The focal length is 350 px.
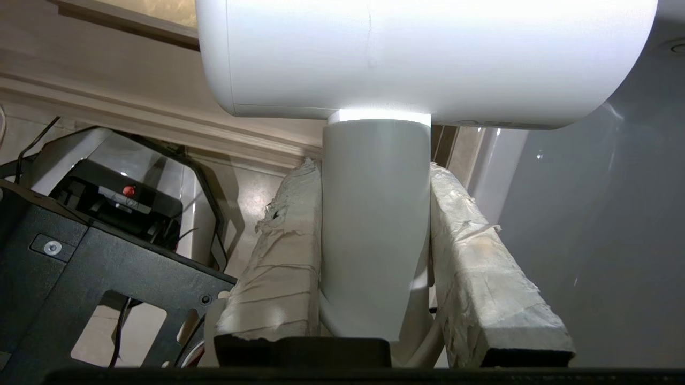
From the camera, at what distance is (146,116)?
809mm

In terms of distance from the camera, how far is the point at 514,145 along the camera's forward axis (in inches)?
22.72

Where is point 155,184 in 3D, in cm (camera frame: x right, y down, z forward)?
(-47.5, -2.6, 87.6)

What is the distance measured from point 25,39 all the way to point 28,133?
14.71 inches

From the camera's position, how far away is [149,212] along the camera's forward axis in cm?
89.6

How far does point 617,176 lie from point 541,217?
0.771ft

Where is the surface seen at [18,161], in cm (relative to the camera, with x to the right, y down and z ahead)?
(-79.6, -8.1, 84.7)

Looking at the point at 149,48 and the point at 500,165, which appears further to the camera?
the point at 149,48

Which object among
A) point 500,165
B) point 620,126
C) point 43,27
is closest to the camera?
point 500,165

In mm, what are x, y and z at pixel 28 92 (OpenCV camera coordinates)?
(-679, -220, 746)

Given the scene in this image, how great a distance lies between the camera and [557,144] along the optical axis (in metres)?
0.99

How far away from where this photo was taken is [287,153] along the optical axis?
0.86 meters

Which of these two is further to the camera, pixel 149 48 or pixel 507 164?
pixel 149 48

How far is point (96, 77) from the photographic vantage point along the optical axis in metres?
0.80

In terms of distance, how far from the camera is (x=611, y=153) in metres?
1.01

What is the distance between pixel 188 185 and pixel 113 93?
271 millimetres

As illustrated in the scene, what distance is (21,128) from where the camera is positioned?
101.4cm

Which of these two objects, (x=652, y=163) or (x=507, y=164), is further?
(x=652, y=163)

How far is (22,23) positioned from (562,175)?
1.42m

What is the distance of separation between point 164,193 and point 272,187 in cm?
32.4

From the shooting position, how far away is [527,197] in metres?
1.03

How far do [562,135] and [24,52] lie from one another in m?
1.36

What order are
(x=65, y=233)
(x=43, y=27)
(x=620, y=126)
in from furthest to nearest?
(x=620, y=126) → (x=43, y=27) → (x=65, y=233)
